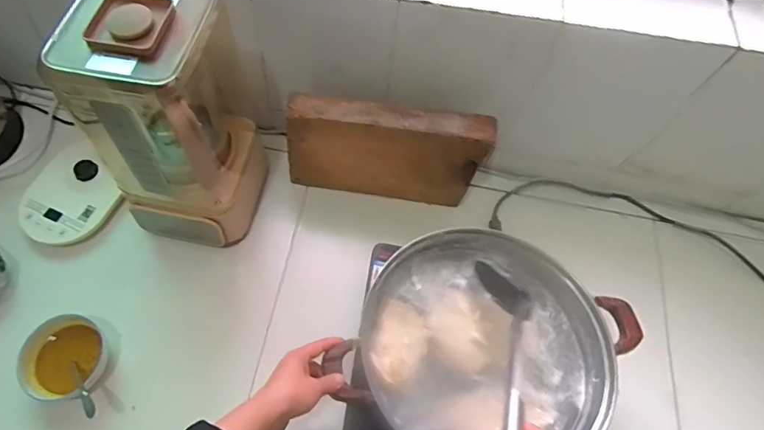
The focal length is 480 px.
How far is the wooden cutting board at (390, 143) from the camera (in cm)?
75.6
